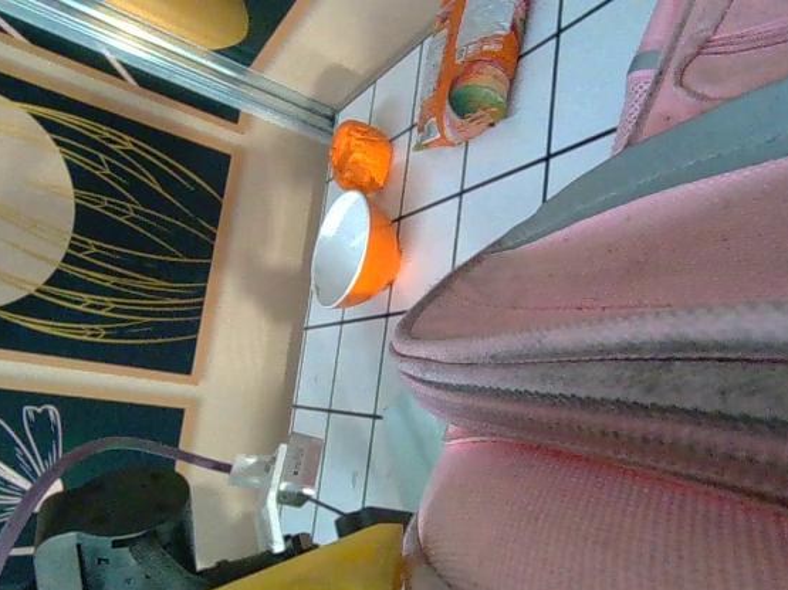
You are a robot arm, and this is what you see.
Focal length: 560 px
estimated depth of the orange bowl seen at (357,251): 57.8 centimeters
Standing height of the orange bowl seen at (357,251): 5.7 centimeters
